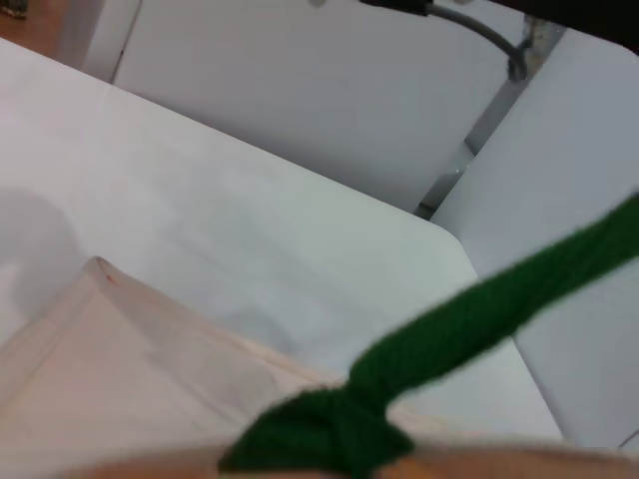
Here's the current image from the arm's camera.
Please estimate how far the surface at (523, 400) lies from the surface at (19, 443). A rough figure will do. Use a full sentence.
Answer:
Measured in 3D, the distance from the surface at (523, 400) to the surface at (19, 443) is 388 millimeters.
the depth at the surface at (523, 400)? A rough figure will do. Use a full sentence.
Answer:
Relative to the camera, the surface at (523, 400) sits at a depth of 504 millimeters.
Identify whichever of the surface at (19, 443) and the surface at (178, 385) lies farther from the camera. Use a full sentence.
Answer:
Of the surface at (19, 443) and the surface at (178, 385), the one with the larger depth is the surface at (178, 385).
